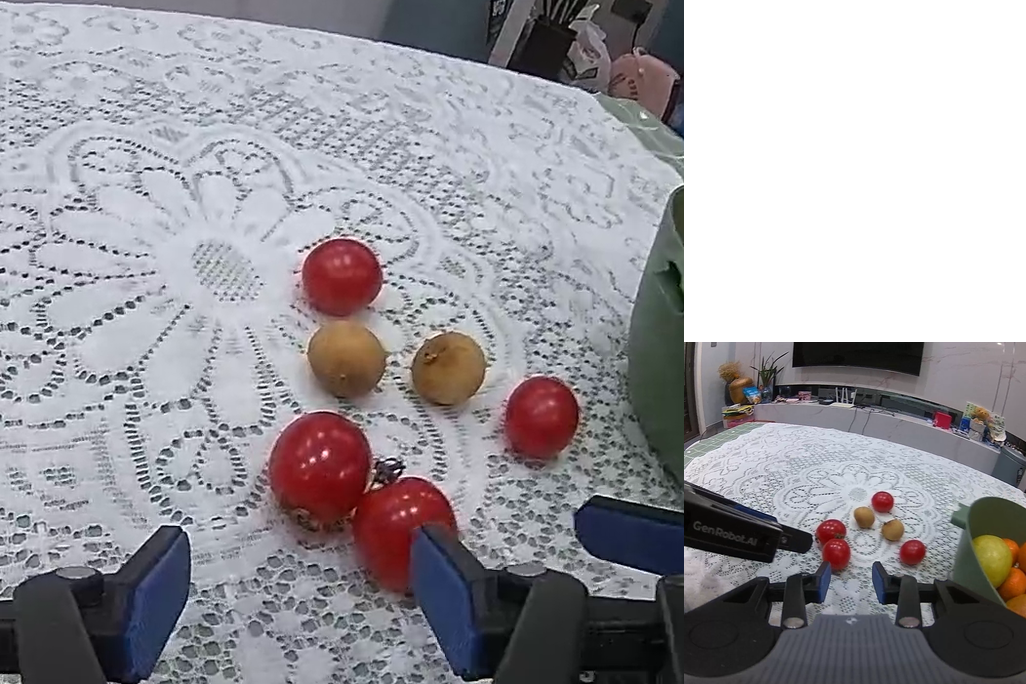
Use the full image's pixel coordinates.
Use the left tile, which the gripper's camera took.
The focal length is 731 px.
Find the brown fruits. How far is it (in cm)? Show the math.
Location: (346, 358)
Endpoints: (313, 335), (378, 383)
Apparent size = √((378 − 313)² + (383 − 335)²) = 81 px
True size ≈ 2.8 cm
Depth = focal length × true size ÷ apparent size = 731 × 2.8 ÷ 81 = 25.3 cm
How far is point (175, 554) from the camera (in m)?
0.132
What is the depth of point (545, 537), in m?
0.237
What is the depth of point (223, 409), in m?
0.239
